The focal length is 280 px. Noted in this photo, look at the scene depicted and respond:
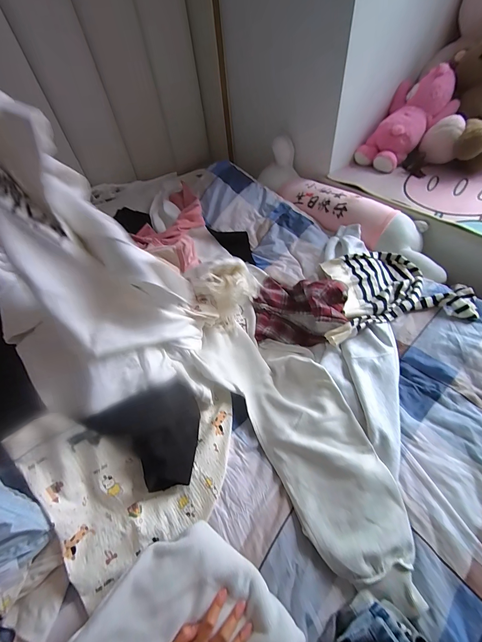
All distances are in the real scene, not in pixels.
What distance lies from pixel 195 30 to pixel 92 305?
3.971ft

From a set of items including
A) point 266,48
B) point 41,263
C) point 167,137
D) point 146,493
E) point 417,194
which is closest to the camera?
point 41,263

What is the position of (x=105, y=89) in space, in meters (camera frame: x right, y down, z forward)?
(-0.516, -0.882, 1.079)

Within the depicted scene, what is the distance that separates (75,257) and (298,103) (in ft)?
5.009

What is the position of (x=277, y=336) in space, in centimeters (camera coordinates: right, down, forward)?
(9.4, 4.0, 72.8)

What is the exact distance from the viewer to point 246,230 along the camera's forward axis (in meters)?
0.968

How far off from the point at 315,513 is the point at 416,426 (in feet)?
0.868

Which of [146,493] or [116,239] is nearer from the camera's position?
[116,239]

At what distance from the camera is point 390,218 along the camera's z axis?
0.829 meters

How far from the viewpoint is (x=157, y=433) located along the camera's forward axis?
507 millimetres

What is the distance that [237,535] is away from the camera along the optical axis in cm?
49.3

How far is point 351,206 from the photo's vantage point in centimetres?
88.1

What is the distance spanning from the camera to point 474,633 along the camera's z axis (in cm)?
39.1

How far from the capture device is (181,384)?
0.565 metres

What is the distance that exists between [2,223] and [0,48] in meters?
0.893

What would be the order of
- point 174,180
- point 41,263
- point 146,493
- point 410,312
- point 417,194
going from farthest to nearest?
point 174,180
point 417,194
point 410,312
point 146,493
point 41,263

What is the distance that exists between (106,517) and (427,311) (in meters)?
0.808

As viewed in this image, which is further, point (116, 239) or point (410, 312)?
point (410, 312)

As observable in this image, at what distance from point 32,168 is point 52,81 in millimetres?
943

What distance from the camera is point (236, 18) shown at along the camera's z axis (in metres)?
1.100

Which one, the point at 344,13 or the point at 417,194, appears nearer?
the point at 417,194

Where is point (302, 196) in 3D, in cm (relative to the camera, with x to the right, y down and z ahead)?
(21.0, -42.7, 97.2)

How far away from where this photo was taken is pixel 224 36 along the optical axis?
1.171 meters
